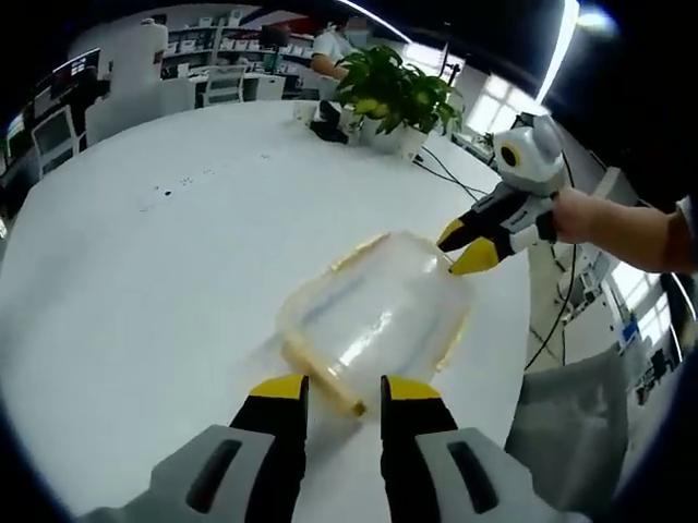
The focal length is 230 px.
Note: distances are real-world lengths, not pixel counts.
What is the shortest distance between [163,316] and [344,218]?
0.27 metres

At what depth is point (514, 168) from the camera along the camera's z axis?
17.1 cm

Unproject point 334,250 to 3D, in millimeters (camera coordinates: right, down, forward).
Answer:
(-13, -26, 291)

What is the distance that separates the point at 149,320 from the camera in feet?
0.52

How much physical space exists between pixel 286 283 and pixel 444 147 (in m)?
1.27

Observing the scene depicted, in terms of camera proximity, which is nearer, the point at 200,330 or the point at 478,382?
the point at 200,330

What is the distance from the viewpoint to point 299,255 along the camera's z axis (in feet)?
0.88

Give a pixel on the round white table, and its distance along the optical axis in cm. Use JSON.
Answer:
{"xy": [164, 271], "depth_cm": 19.5}

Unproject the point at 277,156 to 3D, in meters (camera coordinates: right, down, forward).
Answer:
(-0.138, -0.234, 0.419)

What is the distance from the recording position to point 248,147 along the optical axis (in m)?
0.42

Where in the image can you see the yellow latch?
[325,378]

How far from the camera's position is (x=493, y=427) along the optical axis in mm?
186

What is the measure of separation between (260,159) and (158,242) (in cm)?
26.4

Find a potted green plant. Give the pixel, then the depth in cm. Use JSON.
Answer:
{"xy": [392, 93], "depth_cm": 45.6}

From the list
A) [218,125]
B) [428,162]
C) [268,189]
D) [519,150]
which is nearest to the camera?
[519,150]

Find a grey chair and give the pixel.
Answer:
(568, 426)

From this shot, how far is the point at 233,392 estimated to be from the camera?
0.15 m

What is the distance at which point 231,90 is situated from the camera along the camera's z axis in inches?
75.82

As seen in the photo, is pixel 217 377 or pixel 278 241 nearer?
pixel 217 377

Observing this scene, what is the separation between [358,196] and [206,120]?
55.7 cm

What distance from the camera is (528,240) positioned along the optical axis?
163mm

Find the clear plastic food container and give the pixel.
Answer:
[375, 309]
